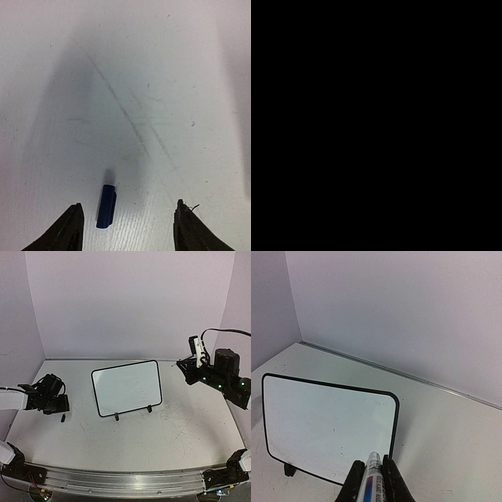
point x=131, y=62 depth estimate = 18.5 centimetres
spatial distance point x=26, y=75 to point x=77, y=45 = 6.6 centimetres
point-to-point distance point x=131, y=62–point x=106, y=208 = 15.1 centimetres
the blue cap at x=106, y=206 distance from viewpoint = 15.1 centimetres
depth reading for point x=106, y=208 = 15.1 centimetres
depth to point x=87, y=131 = 16.8 centimetres
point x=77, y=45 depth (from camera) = 18.2 centimetres
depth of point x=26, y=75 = 16.9 centimetres
